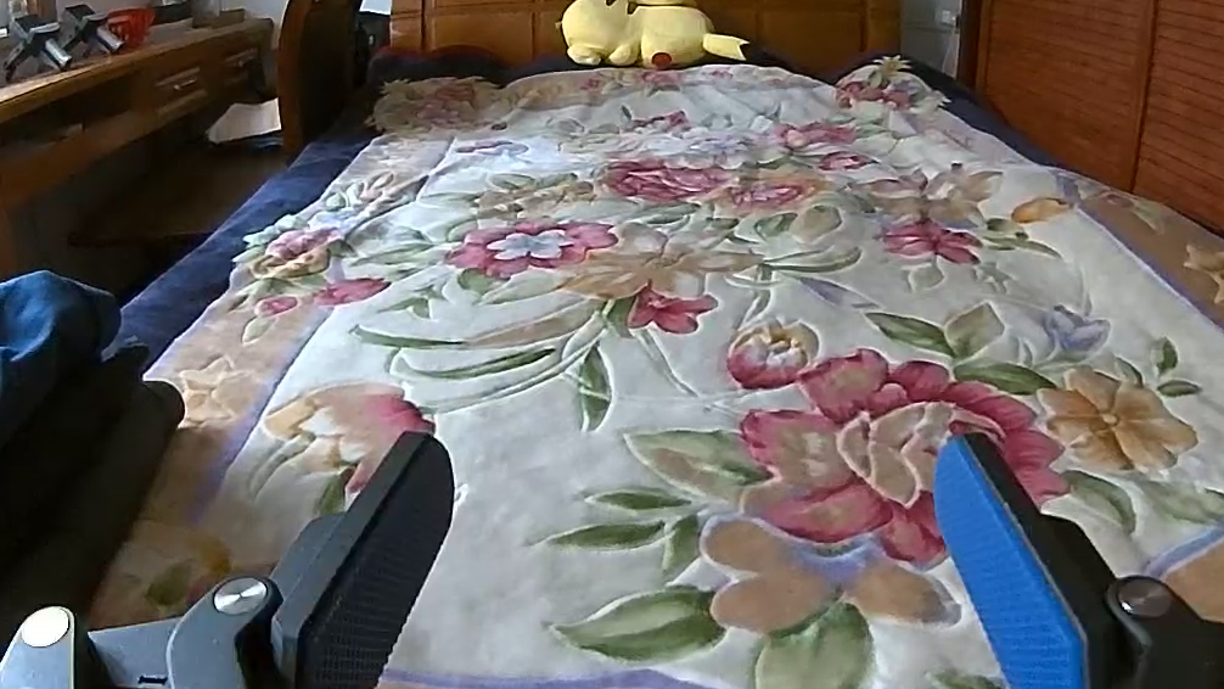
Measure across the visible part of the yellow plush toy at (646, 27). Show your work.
Physical size ≈ 37.2 cm
Opposite edges: (561, 27), (711, 27)
Apparent size = 711 − 561 = 150 px
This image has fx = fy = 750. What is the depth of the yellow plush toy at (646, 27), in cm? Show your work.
Depth = focal length × physical size ÷ apparent size = 750 × 37.2 ÷ 150 = 186.0 cm
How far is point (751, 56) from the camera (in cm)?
179.3
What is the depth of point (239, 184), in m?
1.279
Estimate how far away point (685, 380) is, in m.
0.628
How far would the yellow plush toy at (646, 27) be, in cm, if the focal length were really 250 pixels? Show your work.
Depth = focal length × physical size ÷ apparent size = 250 × 37.2 ÷ 150 = 62.0 cm
